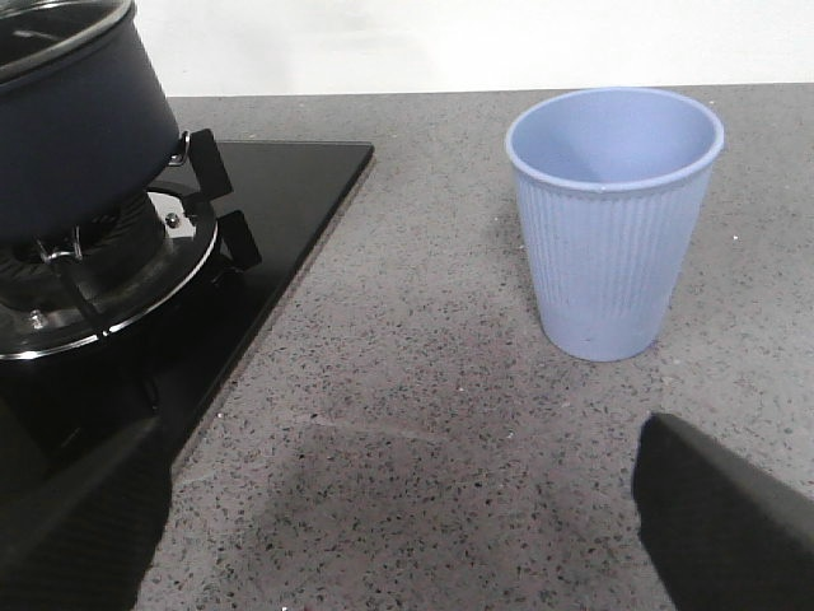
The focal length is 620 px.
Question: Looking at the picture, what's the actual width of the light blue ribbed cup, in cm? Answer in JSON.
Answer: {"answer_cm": 7.6}

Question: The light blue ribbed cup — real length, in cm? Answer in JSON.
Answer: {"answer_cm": 12.1}

